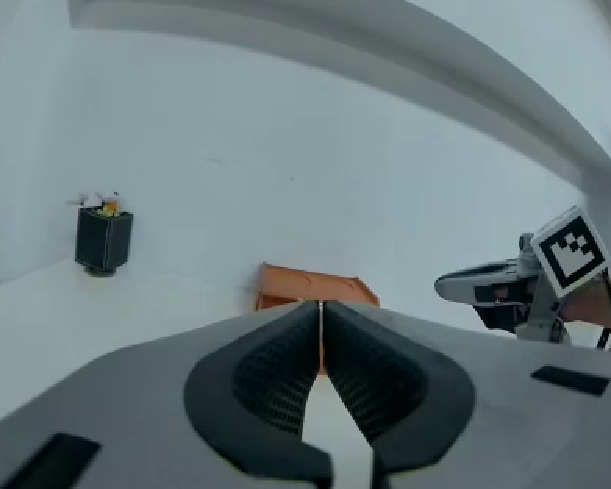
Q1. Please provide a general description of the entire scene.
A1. The photograph shows a white surface in front of a pale wall, with the dark fingers of a gripper in the foreground. A black container holding small colourful items stands on the left, and an orange-brown box is partly hidden behind the gripper fingers. On the right, another gripper-like device is visible, bearing a white cube with a black-and-white square pattern.

Q2. How far off is the spot at <407, 185> from whoever took this picture, in centimeters? Tell me briefly.
A2. It's about 59 centimetres away.

Q3. is the spot at <191, 230> behind the pot at <103, 239> depth-wise
A3. yes

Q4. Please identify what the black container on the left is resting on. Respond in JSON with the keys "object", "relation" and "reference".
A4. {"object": "black container", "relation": "on", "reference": "white surface"}

Q5. what is distance between the spot at <285, 174> and the pot at <103, 239>
In centimeters, please. Tell me briefly.
A5. roughly 43 centimetres

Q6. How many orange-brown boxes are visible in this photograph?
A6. There is one orange-brown box visible.

